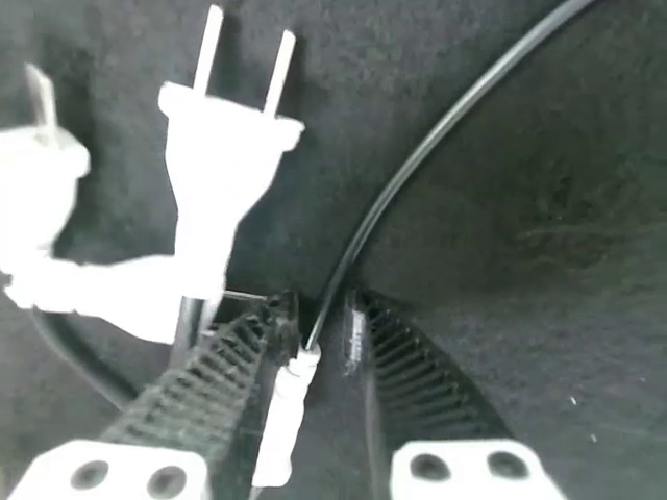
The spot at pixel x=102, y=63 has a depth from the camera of 88 mm.
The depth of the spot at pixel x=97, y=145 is 97 mm.
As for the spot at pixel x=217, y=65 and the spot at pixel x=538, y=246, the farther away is the spot at pixel x=538, y=246.
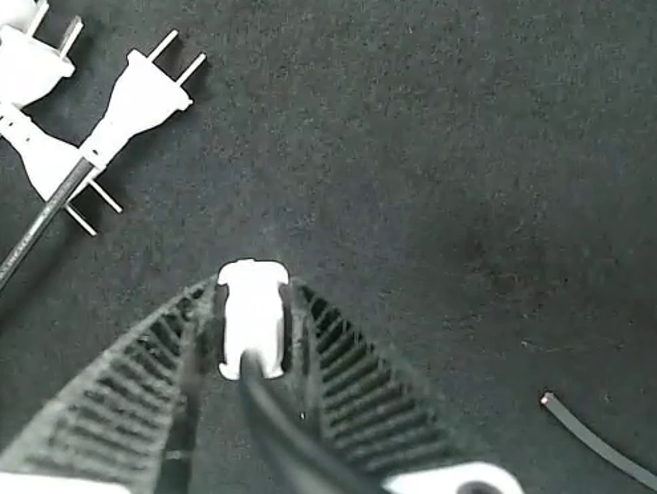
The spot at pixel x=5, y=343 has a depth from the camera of 218 mm.
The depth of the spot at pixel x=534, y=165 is 216 mm.
